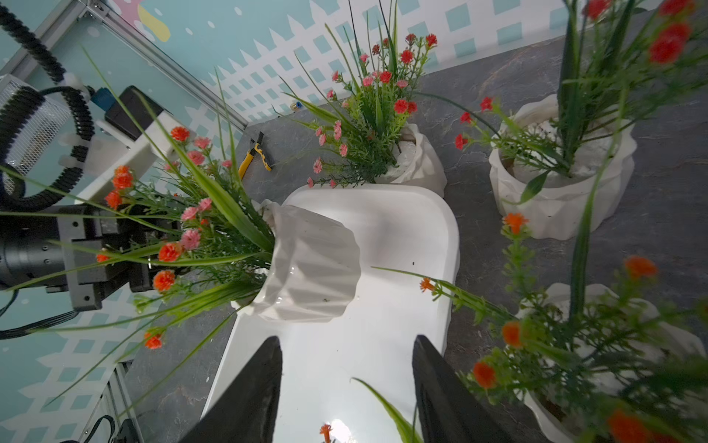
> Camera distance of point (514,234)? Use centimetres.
approximately 10.9 centimetres
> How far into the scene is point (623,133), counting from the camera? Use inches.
approximately 6.3 inches
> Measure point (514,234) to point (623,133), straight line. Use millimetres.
approximately 131 millimetres
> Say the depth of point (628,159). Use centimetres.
approximately 16.5 centimetres
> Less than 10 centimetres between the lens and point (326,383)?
no
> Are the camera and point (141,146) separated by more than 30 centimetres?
no
